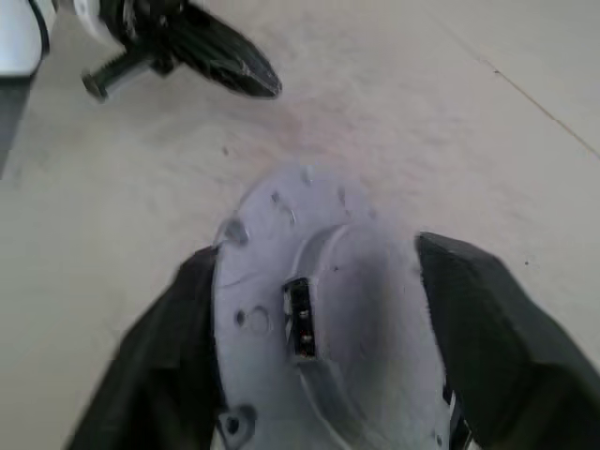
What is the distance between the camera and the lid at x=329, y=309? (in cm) 8.3
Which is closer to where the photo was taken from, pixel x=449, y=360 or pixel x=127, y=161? pixel x=449, y=360
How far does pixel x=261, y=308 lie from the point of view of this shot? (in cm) 7.7
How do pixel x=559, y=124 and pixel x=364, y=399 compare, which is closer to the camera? pixel x=364, y=399
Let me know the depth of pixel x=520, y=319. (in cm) 6.2
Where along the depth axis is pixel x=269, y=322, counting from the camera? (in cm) 7.7
